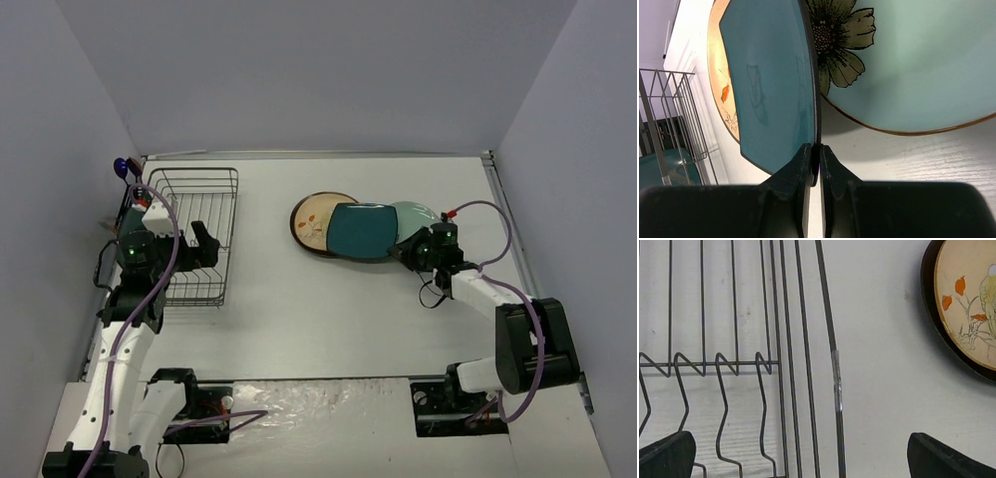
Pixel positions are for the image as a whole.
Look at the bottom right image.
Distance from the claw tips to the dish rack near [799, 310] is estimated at 267 millimetres.
